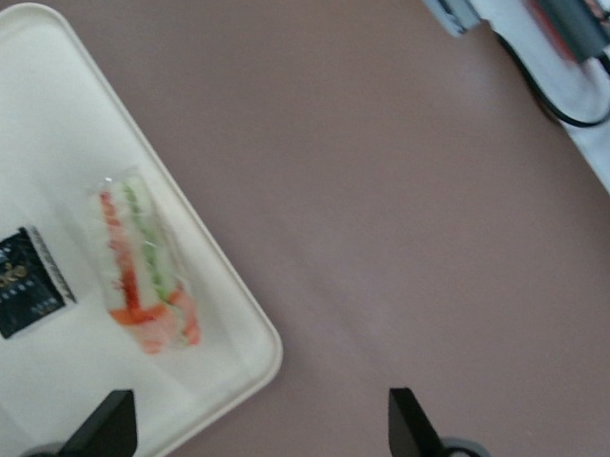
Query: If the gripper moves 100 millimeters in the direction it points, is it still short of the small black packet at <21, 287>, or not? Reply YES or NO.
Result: YES.
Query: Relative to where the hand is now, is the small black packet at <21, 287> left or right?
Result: Left.
